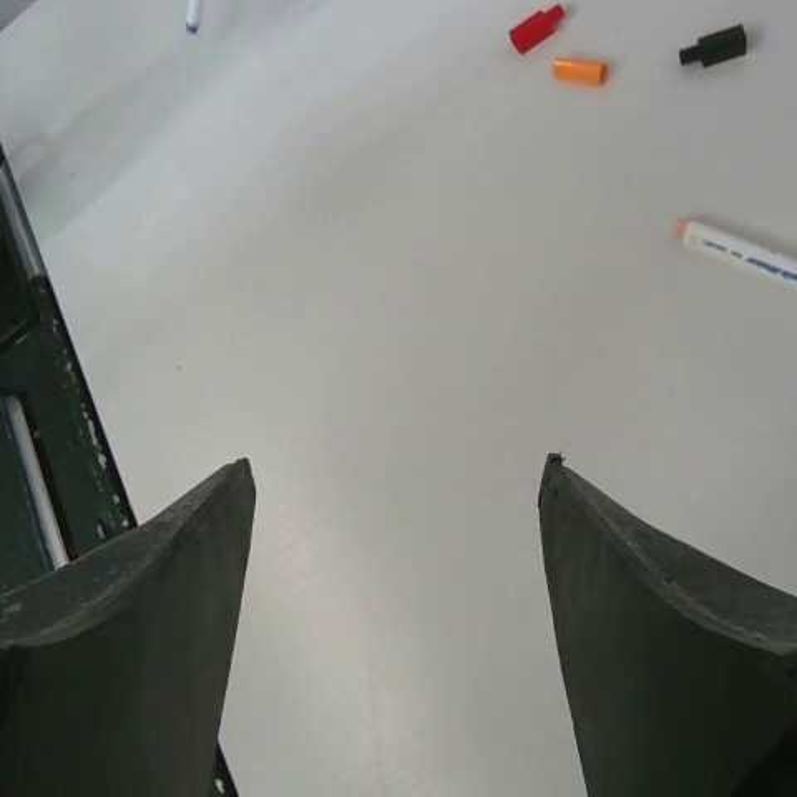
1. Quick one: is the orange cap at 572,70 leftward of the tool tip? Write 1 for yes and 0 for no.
0
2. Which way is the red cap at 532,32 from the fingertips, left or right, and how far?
8.1 cm right.
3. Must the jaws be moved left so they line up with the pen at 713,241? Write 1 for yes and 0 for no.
0
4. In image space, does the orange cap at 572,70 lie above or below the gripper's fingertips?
Above.
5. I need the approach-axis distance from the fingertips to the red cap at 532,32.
36.8 cm.
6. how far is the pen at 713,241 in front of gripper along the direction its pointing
20.4 cm.
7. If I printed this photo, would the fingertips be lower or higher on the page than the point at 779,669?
Higher.
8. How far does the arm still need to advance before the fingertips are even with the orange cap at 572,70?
33.0 cm.
